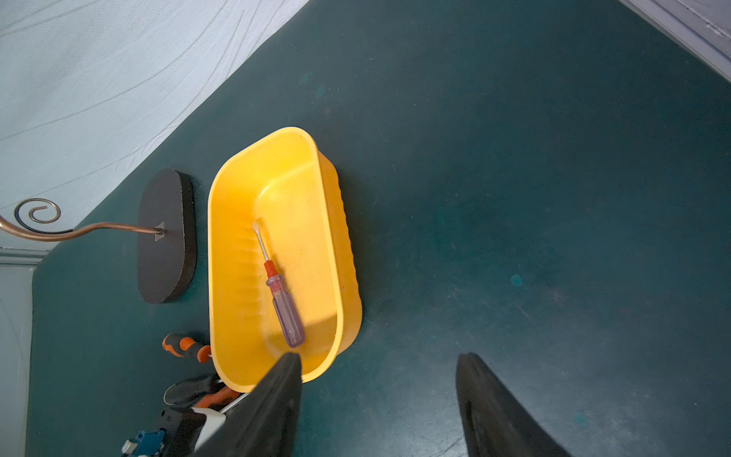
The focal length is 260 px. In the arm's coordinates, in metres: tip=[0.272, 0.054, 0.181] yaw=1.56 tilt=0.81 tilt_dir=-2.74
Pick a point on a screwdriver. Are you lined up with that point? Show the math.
Screwdriver: at (288, 315)
Where the gripper would land if it went straight down: (439, 327)
Error right in the picture ~ -0.174 m
Error up in the picture ~ 0.006 m
Picture right, in the arm's axes = (cos(yaw), sin(yaw)) = (cos(1.56), sin(1.56)) = (0.011, 1.000)
Picture up, in the arm's axes = (-sin(yaw), cos(yaw)) = (-1.000, 0.011)
Move = error right * picture right + error up * picture up = -0.174 * (0.011, 1.000) + 0.006 * (-1.000, 0.011) = (-0.008, -0.174) m
Goal = tip + move = (0.272, 0.054) + (-0.008, -0.174) = (0.264, -0.120) m
Distance to move = sqrt((-0.008)**2 + (-0.174)**2) = 0.174 m
Lined up (within 0.02 m)? 0.174 >= 0.02, so no
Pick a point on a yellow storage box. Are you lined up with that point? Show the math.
Yellow storage box: at (275, 184)
Where the gripper would land if it went straight down: (439, 327)
Error right in the picture ~ -0.219 m
Error up in the picture ~ 0.173 m
Picture right, in the arm's axes = (cos(yaw), sin(yaw)) = (cos(1.56), sin(1.56)) = (0.011, 1.000)
Picture up, in the arm's axes = (-sin(yaw), cos(yaw)) = (-1.000, 0.011)
Move = error right * picture right + error up * picture up = -0.219 * (0.011, 1.000) + 0.173 * (-1.000, 0.011) = (-0.175, -0.217) m
Goal = tip + move = (0.272, 0.054) + (-0.175, -0.217) = (0.097, -0.163) m
Distance to move = sqrt((-0.175)**2 + (-0.217)**2) = 0.279 m
Lined up (within 0.02 m)? 0.279 >= 0.02, so no
